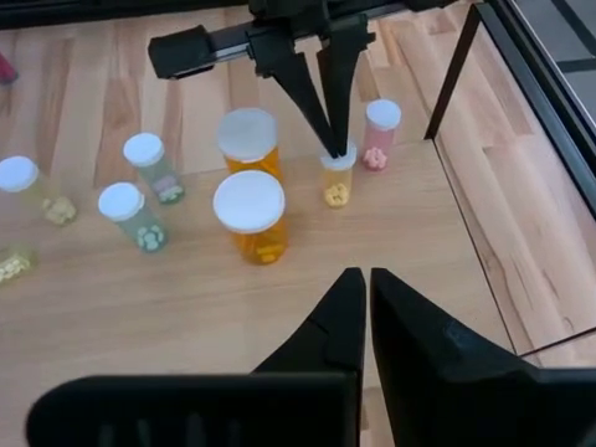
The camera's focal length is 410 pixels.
The arm must reach the small bottle seen at (143,149), starting from the broad white cap seen at (13,175); which direction across the image is that, left or right?
Right
Suppose another picture is butted against this photo's left edge. Is the small bottle seen at (143,149) nearer that shared border than the opposite edge?
Yes
Which side of the pinkish bottle seen at (383,112), right or left from the camera's view, can a gripper come in from sideways with no risk of bumping the broad white cap seen at (13,175)?
Right
